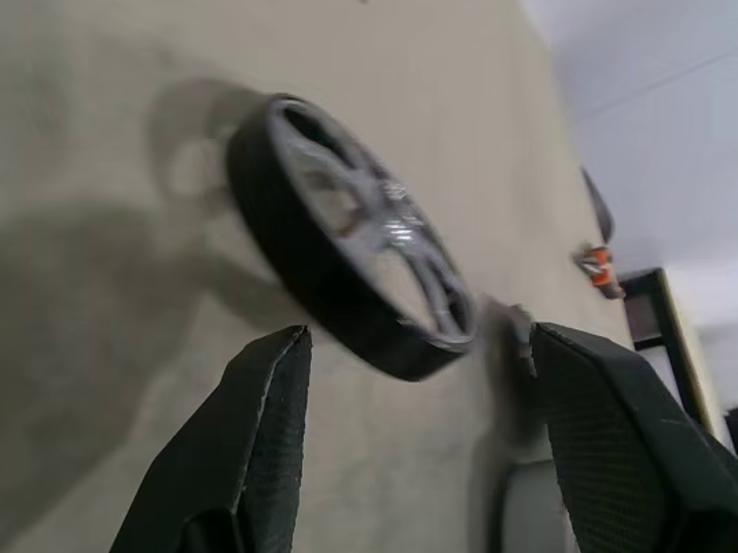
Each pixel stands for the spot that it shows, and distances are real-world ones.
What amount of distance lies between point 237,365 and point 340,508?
0.214 ft

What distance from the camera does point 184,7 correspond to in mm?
145

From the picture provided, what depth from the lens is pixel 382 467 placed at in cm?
15.7

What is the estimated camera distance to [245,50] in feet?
0.53

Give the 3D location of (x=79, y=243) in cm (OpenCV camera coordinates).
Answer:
(-5.4, -0.6, 10.0)

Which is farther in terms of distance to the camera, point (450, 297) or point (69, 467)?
point (450, 297)

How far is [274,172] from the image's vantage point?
11.3 cm

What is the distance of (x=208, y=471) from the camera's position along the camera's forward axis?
64 mm

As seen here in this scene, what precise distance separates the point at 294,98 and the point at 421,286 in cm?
6.6

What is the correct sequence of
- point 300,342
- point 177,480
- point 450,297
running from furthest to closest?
point 450,297 > point 300,342 > point 177,480

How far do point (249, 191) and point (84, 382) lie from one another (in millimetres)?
49

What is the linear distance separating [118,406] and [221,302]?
0.114 ft

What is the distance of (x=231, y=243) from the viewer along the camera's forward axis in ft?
0.43

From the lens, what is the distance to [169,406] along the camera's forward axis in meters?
0.10

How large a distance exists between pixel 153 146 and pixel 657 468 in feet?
0.38

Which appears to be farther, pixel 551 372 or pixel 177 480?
pixel 551 372

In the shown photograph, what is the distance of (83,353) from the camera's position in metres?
0.09

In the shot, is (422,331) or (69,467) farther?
(422,331)

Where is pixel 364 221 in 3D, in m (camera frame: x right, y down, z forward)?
(-0.001, -0.016, 0.156)

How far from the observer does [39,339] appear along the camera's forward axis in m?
0.09

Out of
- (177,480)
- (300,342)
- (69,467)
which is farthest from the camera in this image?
(300,342)

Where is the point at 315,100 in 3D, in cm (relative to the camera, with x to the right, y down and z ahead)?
(-1.8, -6.1, 18.9)
